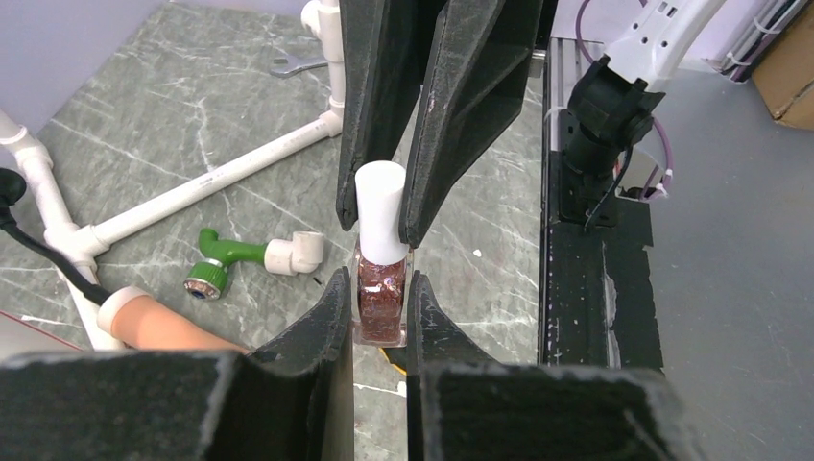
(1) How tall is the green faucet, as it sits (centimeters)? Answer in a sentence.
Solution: The green faucet stands 4.6 centimeters high.
